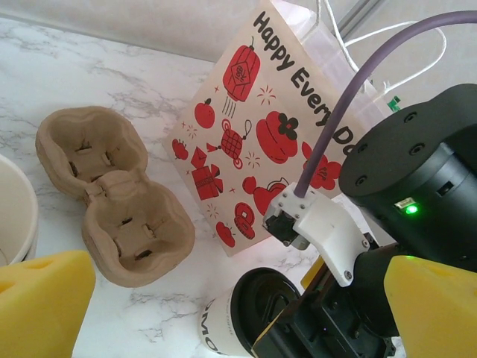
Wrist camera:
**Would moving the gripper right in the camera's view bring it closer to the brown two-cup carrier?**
No.

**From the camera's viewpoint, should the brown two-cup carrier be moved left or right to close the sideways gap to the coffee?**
Right.

